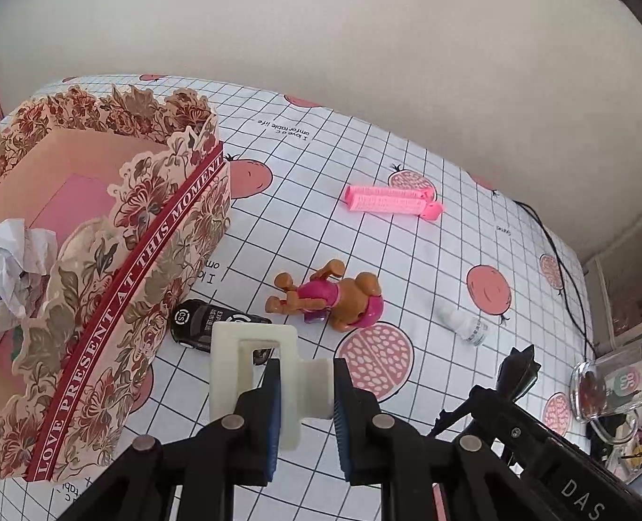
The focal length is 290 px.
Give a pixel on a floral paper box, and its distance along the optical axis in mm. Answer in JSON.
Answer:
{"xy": [83, 271], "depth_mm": 88}

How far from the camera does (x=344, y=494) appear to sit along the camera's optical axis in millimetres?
152

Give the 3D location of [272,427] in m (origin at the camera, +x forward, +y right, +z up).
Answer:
(0.073, -0.014, -0.048)

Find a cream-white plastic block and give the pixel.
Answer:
(252, 360)

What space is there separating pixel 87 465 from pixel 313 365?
153mm

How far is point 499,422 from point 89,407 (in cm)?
21.3

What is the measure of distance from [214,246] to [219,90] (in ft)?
0.98

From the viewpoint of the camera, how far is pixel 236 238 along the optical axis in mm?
239

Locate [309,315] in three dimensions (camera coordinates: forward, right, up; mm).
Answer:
(202, -8, -39)

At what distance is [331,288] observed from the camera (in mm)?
190

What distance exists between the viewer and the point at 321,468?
0.523 ft

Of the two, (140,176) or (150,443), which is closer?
(150,443)

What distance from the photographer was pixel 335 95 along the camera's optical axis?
1.407 ft

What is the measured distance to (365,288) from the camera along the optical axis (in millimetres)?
194

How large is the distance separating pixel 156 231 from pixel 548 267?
476 millimetres

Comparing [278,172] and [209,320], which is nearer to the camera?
[209,320]

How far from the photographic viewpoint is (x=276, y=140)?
320 mm

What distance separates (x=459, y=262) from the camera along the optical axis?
0.29m

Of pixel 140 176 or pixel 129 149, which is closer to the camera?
pixel 140 176
